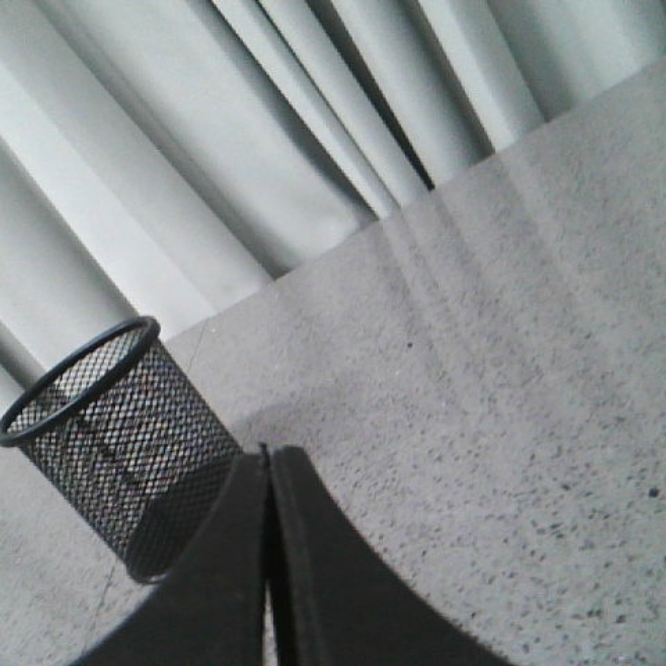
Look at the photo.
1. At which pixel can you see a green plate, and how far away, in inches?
Not in the image.
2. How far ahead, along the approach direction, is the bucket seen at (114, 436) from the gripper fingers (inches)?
6.0
